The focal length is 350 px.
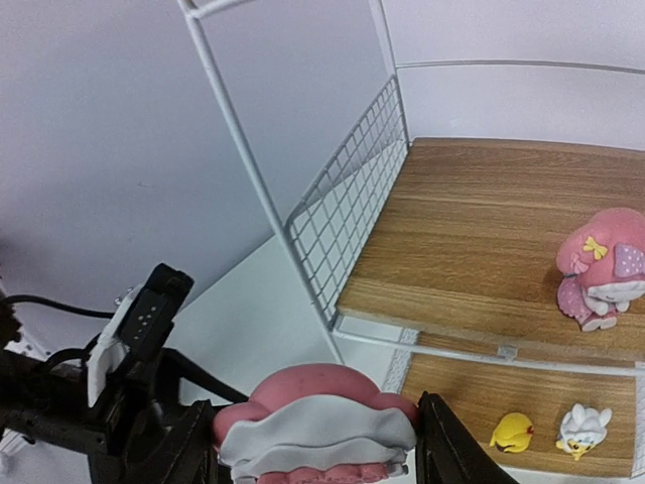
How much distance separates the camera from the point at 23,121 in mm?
331

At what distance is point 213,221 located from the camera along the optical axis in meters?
0.596

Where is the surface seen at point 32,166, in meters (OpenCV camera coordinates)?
(-0.391, -0.105, 0.362)

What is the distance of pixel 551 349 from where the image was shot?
0.131m

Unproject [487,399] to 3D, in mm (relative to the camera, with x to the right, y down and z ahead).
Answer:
(190, 173, 324)

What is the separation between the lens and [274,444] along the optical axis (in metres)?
0.070

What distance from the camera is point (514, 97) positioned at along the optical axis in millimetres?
537

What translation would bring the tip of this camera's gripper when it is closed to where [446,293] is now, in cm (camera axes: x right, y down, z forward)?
(7.0, -2.5, 7.9)

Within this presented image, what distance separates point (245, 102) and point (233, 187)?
15.1cm

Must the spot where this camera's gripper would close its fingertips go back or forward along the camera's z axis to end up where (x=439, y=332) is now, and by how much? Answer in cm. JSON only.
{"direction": "forward", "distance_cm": 6.9}

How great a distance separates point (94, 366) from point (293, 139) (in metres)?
0.565

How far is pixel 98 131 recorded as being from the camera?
0.411 m

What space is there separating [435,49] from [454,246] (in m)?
0.586

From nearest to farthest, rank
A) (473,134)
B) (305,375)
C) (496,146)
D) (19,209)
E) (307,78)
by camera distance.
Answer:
(305,375)
(496,146)
(19,209)
(307,78)
(473,134)

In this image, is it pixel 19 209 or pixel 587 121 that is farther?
pixel 587 121

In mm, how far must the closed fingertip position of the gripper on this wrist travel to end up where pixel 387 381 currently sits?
325

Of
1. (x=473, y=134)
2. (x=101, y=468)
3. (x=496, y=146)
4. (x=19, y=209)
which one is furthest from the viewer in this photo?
(x=473, y=134)

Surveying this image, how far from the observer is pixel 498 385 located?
13.01 inches

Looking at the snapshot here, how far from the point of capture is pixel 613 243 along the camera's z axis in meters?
0.097

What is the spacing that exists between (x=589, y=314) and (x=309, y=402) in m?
0.134

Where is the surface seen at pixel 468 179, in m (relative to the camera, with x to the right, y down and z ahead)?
(0.111, -0.046, 0.234)

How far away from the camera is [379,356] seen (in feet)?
1.389

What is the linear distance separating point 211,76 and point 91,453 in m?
0.200

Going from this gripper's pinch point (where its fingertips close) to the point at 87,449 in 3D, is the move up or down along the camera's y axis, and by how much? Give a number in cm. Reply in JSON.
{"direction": "down", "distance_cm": 6.9}

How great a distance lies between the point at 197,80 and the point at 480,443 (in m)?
0.616

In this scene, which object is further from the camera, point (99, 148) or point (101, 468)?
point (99, 148)
